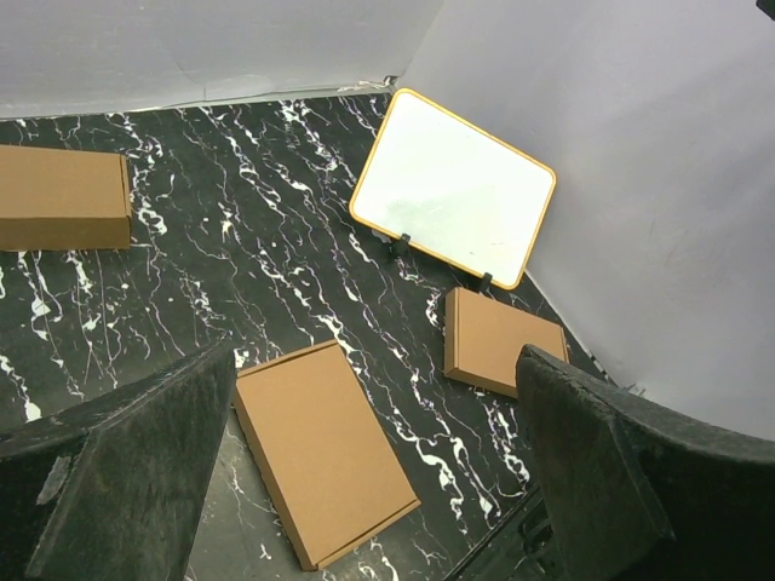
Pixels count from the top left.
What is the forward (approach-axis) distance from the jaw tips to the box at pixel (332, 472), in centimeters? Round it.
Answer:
9 centimeters
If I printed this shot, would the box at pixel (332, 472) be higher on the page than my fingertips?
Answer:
No
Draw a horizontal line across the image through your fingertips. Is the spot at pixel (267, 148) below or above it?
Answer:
Above
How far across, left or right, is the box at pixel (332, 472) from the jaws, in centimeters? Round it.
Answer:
Left 5 centimeters
